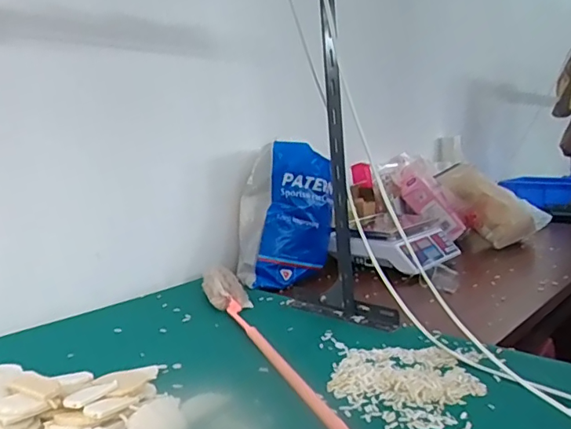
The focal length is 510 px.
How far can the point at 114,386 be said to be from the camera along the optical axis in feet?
2.14

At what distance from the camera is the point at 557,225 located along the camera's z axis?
171.8 centimetres

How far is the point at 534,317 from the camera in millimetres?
1127

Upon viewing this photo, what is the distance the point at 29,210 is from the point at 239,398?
0.61m

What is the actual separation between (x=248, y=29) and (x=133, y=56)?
27.0 centimetres

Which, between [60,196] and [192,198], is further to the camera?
[192,198]

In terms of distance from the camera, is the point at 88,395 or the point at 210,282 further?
the point at 210,282

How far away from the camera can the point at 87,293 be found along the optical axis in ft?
3.39

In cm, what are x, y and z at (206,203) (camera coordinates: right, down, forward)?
(-18.7, -2.5, 121.0)

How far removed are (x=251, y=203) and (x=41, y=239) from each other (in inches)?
17.89

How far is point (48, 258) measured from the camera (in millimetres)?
1005

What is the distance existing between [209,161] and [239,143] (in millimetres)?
87

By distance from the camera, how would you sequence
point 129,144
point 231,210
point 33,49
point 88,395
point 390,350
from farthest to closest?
point 231,210 > point 129,144 > point 33,49 > point 390,350 > point 88,395

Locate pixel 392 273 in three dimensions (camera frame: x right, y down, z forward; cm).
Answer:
(25.8, 14.1, 122.7)

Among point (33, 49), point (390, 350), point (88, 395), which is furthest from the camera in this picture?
point (33, 49)

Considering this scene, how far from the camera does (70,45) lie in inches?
40.33

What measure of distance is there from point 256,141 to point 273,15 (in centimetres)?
28.9

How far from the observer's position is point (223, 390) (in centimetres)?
68.4

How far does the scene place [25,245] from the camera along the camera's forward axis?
39.04 inches

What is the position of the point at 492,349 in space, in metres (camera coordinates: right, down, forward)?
(0.318, 0.207, 0.785)

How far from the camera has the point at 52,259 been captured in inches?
39.67

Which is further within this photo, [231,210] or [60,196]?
[231,210]

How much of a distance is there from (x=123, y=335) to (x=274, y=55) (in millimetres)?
687
